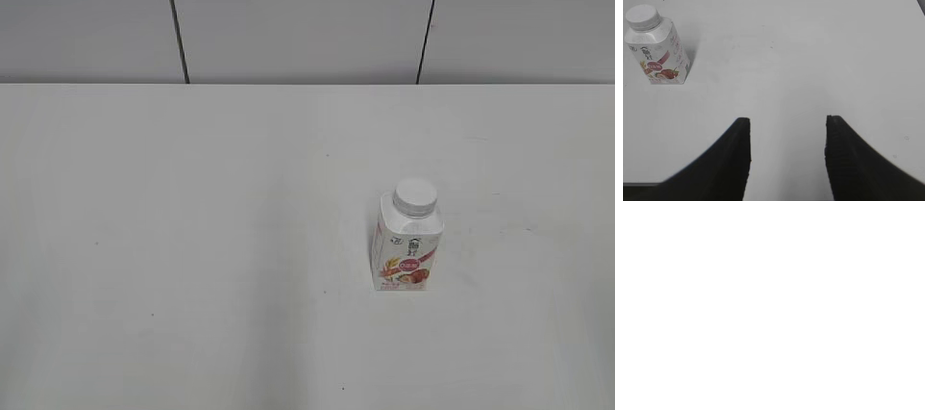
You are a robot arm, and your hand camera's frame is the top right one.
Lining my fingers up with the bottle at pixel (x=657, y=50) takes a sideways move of 17.6 centimeters left.
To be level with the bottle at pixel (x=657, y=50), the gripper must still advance 24.6 centimeters.
